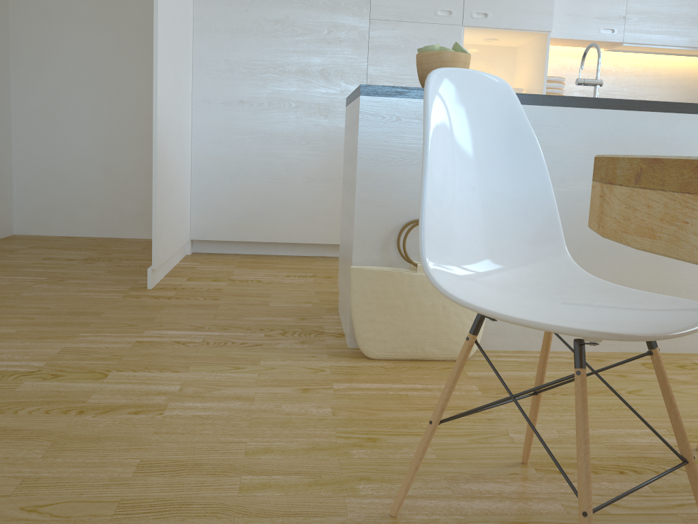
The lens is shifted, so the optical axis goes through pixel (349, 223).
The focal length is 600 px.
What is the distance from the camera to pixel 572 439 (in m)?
1.57

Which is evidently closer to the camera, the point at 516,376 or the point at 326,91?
the point at 516,376

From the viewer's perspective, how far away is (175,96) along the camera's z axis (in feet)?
10.7

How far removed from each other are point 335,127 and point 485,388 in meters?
2.36

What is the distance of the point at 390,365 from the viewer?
2.06 meters

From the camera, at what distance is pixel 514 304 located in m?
1.12

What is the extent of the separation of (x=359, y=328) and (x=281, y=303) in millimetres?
793

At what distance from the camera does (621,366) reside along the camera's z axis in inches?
84.7

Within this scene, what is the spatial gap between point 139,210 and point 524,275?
3.72m

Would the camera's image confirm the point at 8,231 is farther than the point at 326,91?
Yes

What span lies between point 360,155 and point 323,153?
1801 mm

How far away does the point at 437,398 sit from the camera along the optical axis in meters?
1.80

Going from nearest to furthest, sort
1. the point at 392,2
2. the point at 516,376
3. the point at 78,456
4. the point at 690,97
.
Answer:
the point at 78,456 < the point at 516,376 < the point at 392,2 < the point at 690,97

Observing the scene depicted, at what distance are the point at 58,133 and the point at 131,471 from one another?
361 cm

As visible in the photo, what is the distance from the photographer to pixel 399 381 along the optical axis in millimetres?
1913

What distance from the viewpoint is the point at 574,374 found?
3.18 ft

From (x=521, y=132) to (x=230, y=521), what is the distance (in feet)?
3.27

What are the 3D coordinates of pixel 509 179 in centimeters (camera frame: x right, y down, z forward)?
(35, -9, 130)

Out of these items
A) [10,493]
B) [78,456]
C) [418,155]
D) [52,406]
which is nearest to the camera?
[10,493]

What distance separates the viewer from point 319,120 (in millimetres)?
3878

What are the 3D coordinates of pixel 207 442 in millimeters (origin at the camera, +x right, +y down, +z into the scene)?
(-344, 531, 1468)

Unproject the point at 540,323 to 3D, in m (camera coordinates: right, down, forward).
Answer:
(0.29, 0.15, 0.91)

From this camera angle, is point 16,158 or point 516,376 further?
point 16,158
